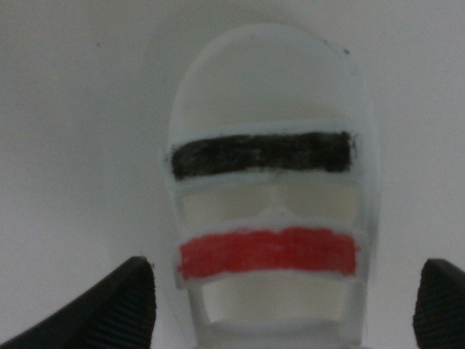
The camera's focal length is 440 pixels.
If I want the jaws centered on the shoe at (265, 194) vertically in the wrist view, how far up or down do I go, in inches? Answer: 1.0 up
I want to know how far the shoe at (265, 194) is from the camera. Give it in inches. Just the number. Answer: 4.6
distance left right from fingers to the shoe at (265, 194), in inches? Answer: 0.2 left
